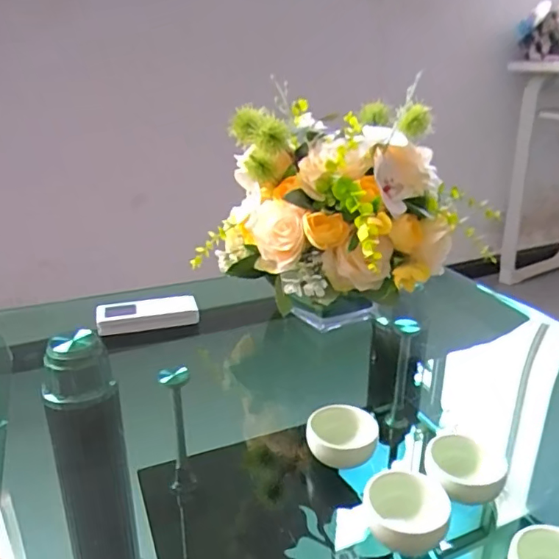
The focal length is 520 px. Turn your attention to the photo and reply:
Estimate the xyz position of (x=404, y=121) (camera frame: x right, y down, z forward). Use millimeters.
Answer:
(138, -173, 571)

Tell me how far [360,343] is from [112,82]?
446 millimetres

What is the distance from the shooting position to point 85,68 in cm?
52.7

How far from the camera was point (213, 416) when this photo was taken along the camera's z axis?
0.693 m

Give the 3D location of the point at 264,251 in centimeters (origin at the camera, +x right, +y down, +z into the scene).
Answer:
(-1.7, -3.1, 57.0)

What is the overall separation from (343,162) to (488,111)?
1347 millimetres

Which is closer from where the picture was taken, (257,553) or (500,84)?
(257,553)

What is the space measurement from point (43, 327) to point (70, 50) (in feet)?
2.615

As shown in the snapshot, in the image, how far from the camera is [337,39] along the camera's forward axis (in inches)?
35.33

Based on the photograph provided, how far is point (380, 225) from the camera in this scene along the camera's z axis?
51.3 cm

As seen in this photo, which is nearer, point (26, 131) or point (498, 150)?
point (26, 131)

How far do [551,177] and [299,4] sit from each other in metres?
1.392

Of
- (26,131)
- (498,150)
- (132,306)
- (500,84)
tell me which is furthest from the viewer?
(498,150)

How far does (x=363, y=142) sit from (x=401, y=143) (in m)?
0.044

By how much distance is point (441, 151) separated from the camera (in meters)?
1.760

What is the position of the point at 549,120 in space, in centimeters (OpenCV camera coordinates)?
(83.3, -48.9, 160.2)

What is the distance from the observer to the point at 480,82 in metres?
1.577

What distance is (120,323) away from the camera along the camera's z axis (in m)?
0.641

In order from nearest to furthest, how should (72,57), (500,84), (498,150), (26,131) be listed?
(72,57) < (26,131) < (500,84) < (498,150)

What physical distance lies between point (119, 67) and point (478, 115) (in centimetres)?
139.6

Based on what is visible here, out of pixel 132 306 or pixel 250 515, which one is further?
pixel 250 515

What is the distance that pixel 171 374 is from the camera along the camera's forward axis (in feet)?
1.823

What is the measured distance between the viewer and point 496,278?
185.0cm
